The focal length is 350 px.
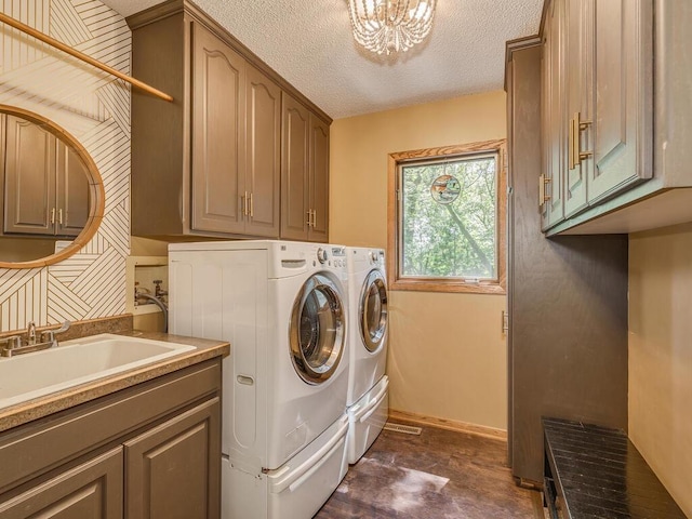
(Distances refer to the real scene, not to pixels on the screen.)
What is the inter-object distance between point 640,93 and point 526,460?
186 cm

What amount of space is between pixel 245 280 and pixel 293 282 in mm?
197

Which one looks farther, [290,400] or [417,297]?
[417,297]

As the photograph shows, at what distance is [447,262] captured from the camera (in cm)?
266

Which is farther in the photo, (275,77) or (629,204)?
(275,77)

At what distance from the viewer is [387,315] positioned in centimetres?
256

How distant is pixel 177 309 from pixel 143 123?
0.93 meters

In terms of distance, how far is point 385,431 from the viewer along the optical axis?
8.23ft

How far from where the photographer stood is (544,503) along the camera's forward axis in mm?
1745

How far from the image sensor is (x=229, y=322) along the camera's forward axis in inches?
59.7

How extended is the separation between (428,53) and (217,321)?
1.84 metres

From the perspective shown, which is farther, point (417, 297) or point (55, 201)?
point (417, 297)

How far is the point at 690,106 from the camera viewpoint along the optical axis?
52 cm

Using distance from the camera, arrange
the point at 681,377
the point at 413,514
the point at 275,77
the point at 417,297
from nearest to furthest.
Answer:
the point at 681,377
the point at 413,514
the point at 275,77
the point at 417,297

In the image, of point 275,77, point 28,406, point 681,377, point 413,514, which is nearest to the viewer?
point 28,406

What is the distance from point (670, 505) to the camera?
44.3 inches

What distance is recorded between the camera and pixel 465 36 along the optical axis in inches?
73.2

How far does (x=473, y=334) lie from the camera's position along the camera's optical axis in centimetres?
250

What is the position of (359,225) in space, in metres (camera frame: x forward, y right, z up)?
(2.87, 0.11, 0.28)

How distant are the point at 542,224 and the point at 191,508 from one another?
1.94 m

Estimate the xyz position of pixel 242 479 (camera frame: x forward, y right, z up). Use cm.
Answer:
(146, -43, -91)

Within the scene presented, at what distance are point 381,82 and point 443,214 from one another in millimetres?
1034

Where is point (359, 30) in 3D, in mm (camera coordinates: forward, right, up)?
(1487, 57, 966)
